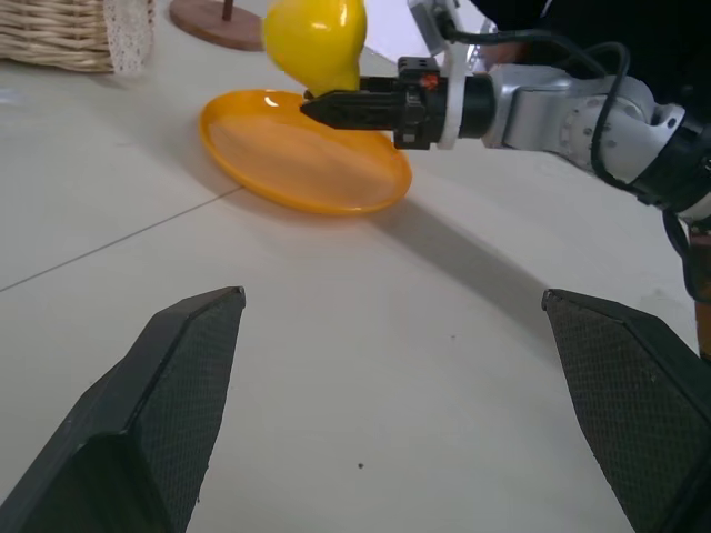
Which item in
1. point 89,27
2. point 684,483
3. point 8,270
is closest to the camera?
point 684,483

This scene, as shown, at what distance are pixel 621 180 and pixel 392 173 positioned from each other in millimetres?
193

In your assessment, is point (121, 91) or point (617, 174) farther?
point (121, 91)

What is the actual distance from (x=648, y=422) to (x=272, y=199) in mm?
294

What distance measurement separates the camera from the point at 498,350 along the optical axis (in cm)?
30.6

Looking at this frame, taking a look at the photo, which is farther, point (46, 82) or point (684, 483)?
point (46, 82)

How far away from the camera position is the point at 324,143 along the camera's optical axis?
424mm

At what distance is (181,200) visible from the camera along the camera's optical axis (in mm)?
311

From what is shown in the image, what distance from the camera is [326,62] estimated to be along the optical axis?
0.29 meters

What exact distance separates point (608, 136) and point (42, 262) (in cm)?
34.7

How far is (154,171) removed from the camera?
324 millimetres

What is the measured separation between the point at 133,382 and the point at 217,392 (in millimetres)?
25

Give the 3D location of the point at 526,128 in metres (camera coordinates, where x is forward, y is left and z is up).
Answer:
(0.301, -0.118, 0.097)

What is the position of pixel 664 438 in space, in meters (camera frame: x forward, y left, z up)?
(0.064, -0.046, -0.025)

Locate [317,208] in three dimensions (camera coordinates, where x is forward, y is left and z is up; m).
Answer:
(0.330, 0.029, 0.045)

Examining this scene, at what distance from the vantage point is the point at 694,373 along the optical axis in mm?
64

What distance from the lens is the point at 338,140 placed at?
1.425 ft

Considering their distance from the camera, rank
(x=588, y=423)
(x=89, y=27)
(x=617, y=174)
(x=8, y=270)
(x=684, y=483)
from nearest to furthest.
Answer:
(x=684, y=483)
(x=588, y=423)
(x=8, y=270)
(x=617, y=174)
(x=89, y=27)

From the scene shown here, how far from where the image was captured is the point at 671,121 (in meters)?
0.27

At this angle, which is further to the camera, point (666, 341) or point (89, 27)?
point (89, 27)

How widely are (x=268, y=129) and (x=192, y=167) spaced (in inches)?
3.76

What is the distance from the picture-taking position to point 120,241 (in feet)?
0.89

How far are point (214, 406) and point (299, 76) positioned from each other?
275mm
